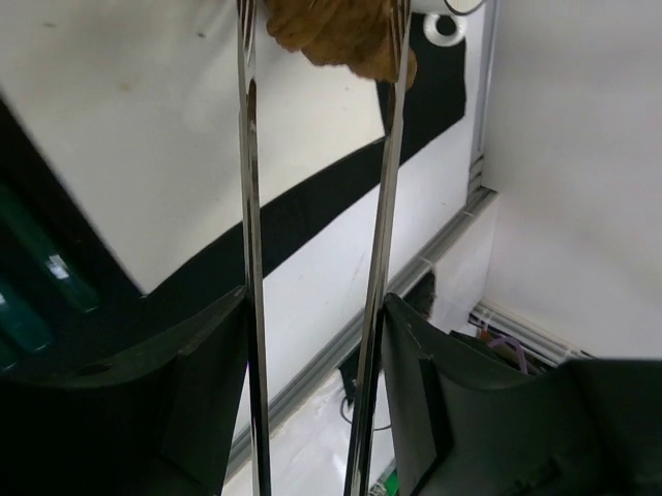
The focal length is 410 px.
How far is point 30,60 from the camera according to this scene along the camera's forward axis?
15.0cm

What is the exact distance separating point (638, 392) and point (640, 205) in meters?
0.60

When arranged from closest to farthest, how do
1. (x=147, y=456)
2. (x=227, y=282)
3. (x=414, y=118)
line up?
1. (x=147, y=456)
2. (x=227, y=282)
3. (x=414, y=118)

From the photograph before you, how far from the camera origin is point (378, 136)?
314mm

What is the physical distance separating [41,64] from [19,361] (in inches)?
5.53

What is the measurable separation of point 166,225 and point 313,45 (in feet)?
0.39

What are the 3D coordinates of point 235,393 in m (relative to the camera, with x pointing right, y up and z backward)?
(-0.028, -0.042, -0.120)

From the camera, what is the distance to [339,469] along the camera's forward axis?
647 millimetres

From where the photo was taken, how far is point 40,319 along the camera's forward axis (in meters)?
0.20

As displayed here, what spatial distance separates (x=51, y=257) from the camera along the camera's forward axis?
188 millimetres

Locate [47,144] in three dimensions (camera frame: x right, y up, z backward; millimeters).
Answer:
(-116, 44, -164)

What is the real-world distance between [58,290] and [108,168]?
0.07 m

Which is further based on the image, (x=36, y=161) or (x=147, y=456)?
(x=36, y=161)

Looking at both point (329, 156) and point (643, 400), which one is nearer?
point (643, 400)

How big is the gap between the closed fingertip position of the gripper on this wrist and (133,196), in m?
0.11

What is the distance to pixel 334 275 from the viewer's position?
404 mm

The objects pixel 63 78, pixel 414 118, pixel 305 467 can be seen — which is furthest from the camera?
pixel 305 467

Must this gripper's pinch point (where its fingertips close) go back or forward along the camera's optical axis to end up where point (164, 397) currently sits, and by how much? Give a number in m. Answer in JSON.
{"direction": "back", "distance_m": 0.077}

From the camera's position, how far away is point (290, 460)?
1.622ft

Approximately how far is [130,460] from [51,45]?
0.16m

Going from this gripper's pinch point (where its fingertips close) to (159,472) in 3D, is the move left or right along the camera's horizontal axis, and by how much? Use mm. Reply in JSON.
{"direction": "left", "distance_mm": 25}

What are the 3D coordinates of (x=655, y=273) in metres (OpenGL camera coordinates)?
(0.444, -0.029, -0.550)

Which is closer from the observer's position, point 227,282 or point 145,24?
point 145,24

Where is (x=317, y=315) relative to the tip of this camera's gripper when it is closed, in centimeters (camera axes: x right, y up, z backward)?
(-0.8, -4.8, -26.4)

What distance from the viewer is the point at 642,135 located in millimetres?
458

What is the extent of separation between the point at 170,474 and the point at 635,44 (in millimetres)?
545

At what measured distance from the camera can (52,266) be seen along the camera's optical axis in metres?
0.19
